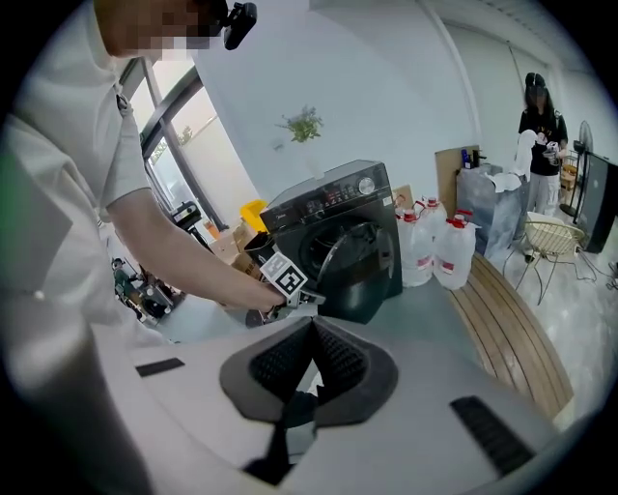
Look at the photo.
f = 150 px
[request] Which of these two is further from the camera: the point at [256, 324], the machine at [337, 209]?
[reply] Looks like the point at [256, 324].
